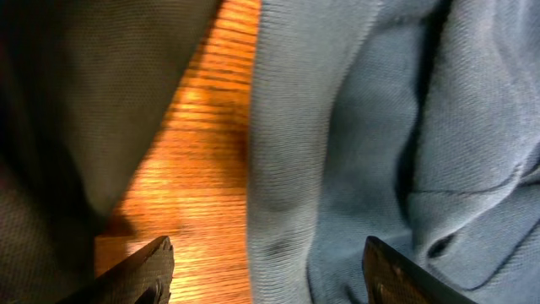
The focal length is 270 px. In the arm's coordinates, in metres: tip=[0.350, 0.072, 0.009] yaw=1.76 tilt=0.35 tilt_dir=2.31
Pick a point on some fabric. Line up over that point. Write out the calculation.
Fabric: pixel (394, 136)
Where the gripper would land: (260, 235)
Offset right in the image ≈ 0.059 m
Offset up in the image ≈ 0.035 m
Image right, in the arm's axes = (cos(yaw), sin(yaw)) = (cos(1.76), sin(1.76)) = (-0.188, 0.982)
Image up, in the arm's axes = (-sin(yaw), cos(yaw)) = (-0.982, -0.188)
Move = offset right · image right + offset up · image up = 0.059 · (-0.188, 0.982) + 0.035 · (-0.982, -0.188) = (-0.045, 0.051) m
Target = tip + move = (0.350, 0.072) + (-0.045, 0.051) = (0.305, 0.123) m
Distance to move = √((-0.045)² + 0.051²) = 0.068 m
Lined up already (within 0.02 m)? 0.068 ≥ 0.02, so no
